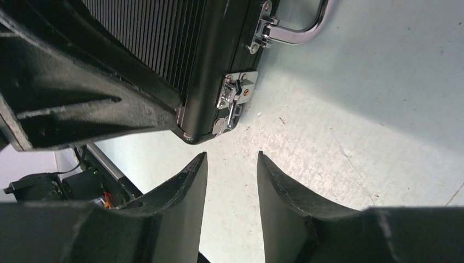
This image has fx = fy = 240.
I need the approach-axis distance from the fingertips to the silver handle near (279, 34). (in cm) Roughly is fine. The silver handle near (279, 34) is 7 cm ahead.
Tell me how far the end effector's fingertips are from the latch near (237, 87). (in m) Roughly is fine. Roughly 0.06 m.
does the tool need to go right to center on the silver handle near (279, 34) Yes.
